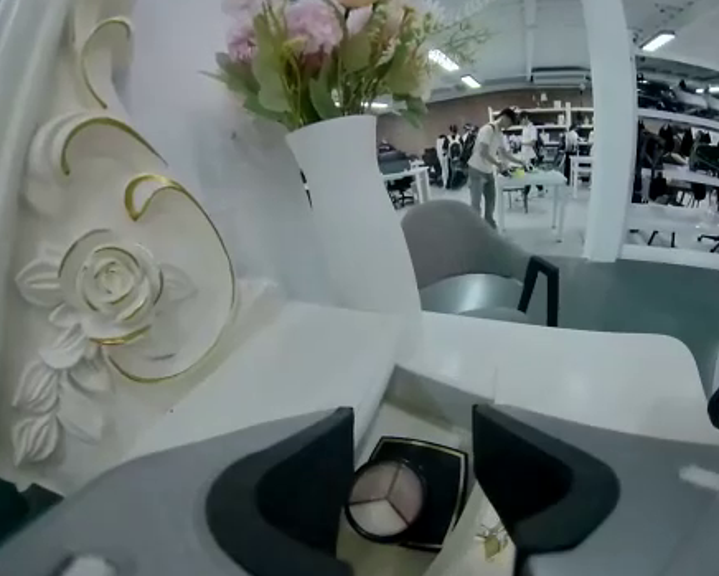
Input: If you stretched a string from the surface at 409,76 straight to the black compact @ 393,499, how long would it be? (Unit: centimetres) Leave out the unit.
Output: 30.5
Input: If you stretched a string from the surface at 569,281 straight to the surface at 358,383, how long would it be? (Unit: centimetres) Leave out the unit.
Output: 194.3
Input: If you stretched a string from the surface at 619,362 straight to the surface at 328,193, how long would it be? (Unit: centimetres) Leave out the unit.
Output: 32.1
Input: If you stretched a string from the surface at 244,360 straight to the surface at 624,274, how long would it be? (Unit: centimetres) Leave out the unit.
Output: 226.5
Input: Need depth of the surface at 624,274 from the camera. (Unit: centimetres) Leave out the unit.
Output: 121.2
